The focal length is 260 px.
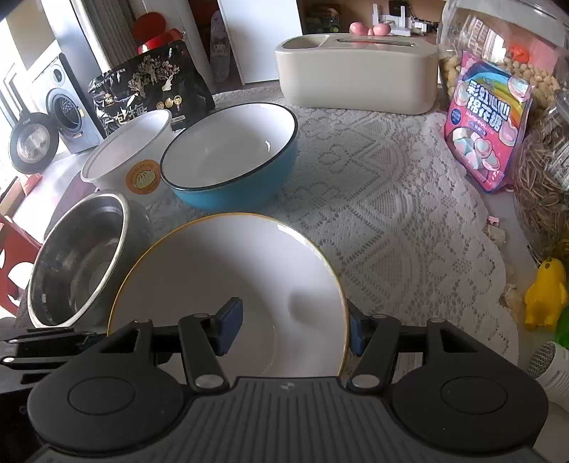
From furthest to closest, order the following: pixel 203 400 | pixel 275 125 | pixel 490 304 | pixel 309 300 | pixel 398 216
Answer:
1. pixel 275 125
2. pixel 398 216
3. pixel 490 304
4. pixel 309 300
5. pixel 203 400

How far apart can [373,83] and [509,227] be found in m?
0.253

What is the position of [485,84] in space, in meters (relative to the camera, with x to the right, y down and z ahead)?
(0.217, -0.170, 0.190)

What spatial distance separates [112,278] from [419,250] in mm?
260

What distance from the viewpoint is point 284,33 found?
1189mm

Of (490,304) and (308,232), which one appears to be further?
(308,232)

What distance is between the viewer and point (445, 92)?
1.001 ft

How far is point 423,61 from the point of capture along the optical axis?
25.2 centimetres

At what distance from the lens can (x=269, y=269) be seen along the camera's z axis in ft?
0.499

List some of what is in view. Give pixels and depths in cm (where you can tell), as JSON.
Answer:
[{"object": "cream box", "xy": [356, 82], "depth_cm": 31.4}, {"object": "black bag", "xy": [153, 89], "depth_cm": 36.6}, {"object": "plate", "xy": [231, 278], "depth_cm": 16.3}, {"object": "white paper bowl", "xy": [128, 157]}, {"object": "yellow toy duck", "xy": [544, 296]}, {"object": "blue bowl", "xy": [231, 160], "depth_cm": 28.6}]

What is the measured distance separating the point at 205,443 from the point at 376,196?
256mm

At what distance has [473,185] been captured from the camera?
24.2 centimetres

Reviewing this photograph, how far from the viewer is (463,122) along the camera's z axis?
24.9 cm

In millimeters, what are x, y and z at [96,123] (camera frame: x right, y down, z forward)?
(-1356, -827, 1388)

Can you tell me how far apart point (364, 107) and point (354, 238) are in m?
0.232

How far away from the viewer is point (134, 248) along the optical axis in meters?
0.205

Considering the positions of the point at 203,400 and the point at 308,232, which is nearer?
the point at 203,400

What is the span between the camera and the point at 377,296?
0.198 meters
